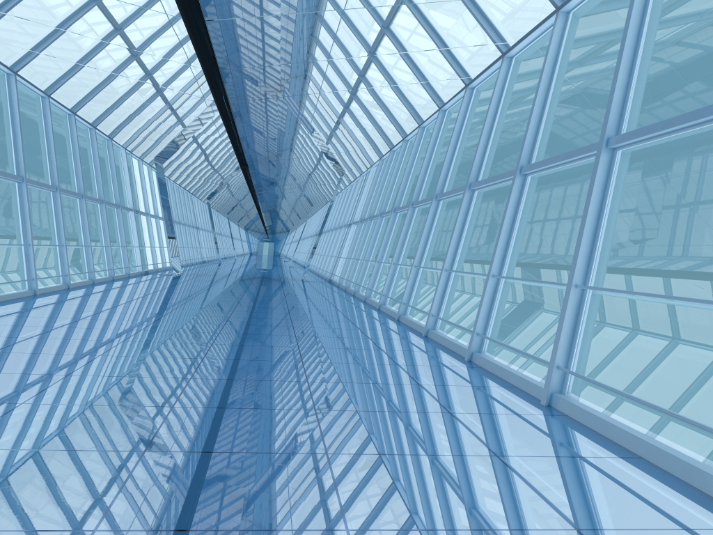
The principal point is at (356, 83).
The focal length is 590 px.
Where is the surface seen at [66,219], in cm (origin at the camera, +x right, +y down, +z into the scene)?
(-1421, 666, 2889)

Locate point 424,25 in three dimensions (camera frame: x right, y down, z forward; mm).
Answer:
(914, -785, 7940)

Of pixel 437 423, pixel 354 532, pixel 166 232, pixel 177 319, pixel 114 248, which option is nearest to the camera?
pixel 354 532

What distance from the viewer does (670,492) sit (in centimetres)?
307

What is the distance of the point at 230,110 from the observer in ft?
38.2

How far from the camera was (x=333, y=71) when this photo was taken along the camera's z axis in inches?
373

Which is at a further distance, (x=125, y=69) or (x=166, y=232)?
(x=166, y=232)

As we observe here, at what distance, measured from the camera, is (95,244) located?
29.8 metres

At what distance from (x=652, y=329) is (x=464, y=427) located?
37.3 metres

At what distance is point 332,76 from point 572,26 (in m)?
35.4

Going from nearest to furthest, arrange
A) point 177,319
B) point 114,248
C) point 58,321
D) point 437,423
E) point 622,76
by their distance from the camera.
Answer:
point 437,423
point 622,76
point 58,321
point 177,319
point 114,248

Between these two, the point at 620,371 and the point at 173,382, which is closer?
the point at 173,382

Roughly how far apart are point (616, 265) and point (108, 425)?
35964 mm

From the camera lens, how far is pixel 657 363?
34843 millimetres

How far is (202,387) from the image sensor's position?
4779mm

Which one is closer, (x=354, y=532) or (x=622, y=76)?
(x=354, y=532)

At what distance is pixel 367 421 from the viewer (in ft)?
13.3

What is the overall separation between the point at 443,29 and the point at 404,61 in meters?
1.42

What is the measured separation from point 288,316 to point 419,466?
738 centimetres

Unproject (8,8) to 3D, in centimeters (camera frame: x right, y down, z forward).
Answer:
(-478, -103, 809)

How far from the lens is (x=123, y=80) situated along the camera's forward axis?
10.7m

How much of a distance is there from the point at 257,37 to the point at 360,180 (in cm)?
1684

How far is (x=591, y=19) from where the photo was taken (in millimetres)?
42313
